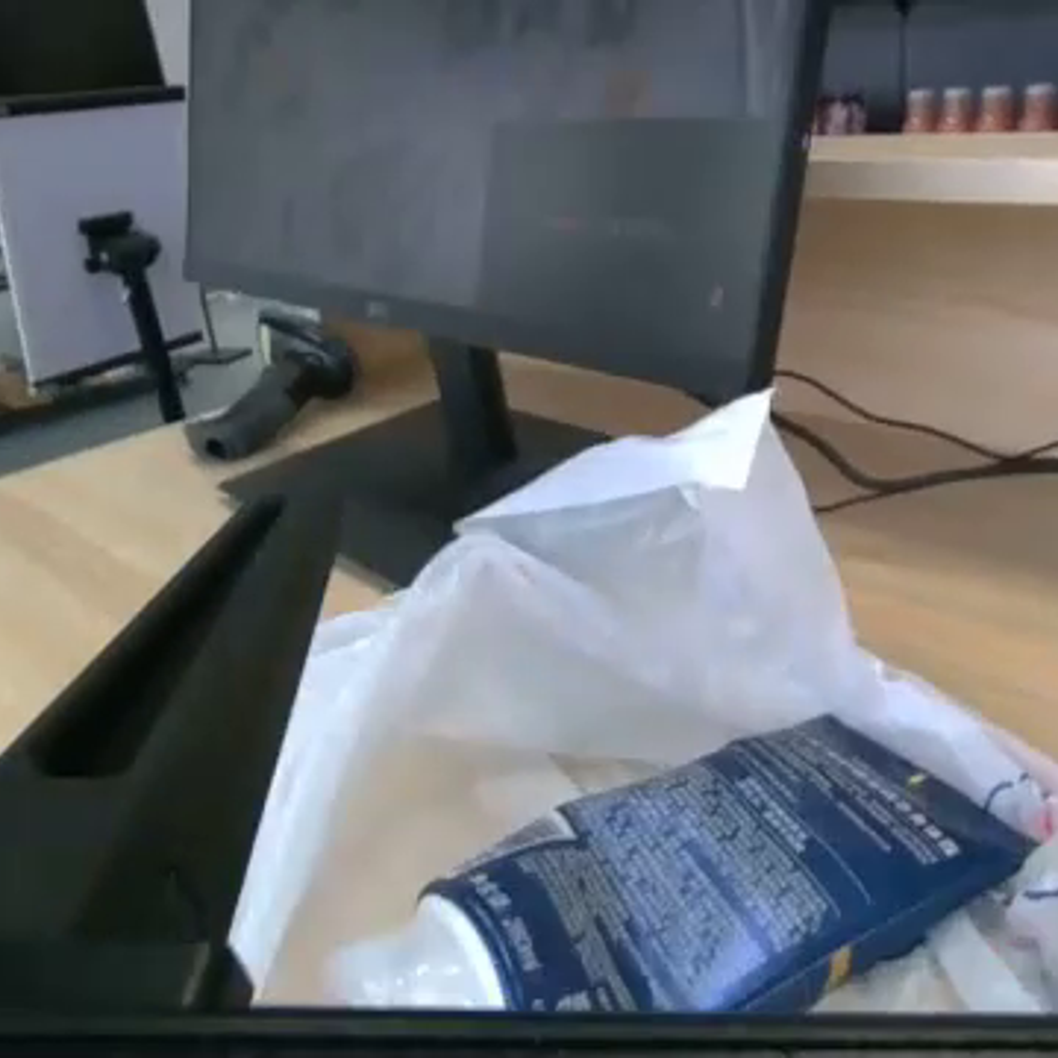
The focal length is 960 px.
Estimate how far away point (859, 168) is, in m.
0.418
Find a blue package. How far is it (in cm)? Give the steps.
Pixel: (715, 886)
Edge pixels: (502, 974), (967, 802)
Size in pixels = √((967 − 502)² + (974 − 802)²) = 496 px
True size ≈ 12.3 cm
Distance from the camera = focal length × true size / size in pixels = 960 × 12.3 / 496 = 23.8 cm
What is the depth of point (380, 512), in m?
0.506
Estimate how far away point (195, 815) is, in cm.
7.9
